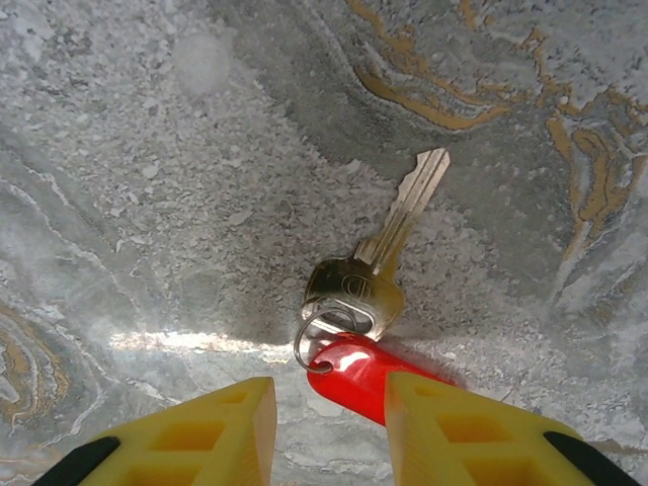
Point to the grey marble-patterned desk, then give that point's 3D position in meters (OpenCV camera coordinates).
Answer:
(152, 182), at (-0.041, -0.014, 0.092)

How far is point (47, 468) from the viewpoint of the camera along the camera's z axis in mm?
121

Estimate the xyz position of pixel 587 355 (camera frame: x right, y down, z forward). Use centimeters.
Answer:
(7.2, 3.1, 10.8)

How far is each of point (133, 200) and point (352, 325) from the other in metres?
0.063

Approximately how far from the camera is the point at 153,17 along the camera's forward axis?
0.266ft

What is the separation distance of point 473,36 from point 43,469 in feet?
0.552

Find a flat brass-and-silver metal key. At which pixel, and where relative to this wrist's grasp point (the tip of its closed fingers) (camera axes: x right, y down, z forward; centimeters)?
(380, 265), offset (1.3, -3.0, 0.6)

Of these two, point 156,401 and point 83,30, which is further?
point 156,401

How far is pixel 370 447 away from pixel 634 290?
8.5cm

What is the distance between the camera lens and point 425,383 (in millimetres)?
84

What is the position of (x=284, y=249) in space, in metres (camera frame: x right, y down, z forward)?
(-0.010, 0.002, 0.098)

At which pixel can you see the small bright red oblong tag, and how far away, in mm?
(362, 373), 106 mm

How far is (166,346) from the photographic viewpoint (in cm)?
10.7

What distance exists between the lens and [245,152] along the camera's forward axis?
0.090 m

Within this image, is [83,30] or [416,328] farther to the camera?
[416,328]

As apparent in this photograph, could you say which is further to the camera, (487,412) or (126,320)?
(126,320)

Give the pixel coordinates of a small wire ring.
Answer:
(306, 339)

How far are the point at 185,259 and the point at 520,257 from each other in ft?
0.275

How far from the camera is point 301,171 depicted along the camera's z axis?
91mm

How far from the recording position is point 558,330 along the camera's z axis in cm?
10.5

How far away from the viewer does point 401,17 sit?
81 mm
